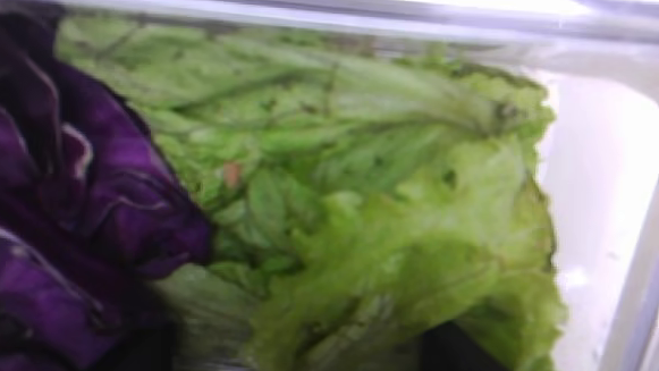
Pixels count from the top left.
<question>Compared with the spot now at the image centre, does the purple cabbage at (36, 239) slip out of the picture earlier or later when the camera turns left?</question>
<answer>later</answer>
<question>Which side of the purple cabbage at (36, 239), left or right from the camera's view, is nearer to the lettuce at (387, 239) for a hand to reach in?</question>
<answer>right</answer>
